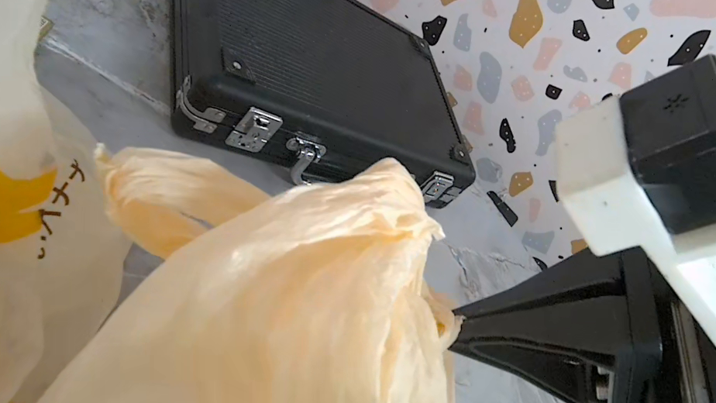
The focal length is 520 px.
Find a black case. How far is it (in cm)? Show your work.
Position in the image: (306, 83)
Edges: (172, 11), (471, 183)
Apparent size = √((471 − 172)² + (183 − 11)²) = 345 px
Actual size ≈ 30.7 cm
Depth = focal length × actual size / apparent size = 520 × 30.7 / 345 = 46.3 cm
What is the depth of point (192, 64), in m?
0.358
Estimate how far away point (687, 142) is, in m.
0.119
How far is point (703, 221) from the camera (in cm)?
12.6
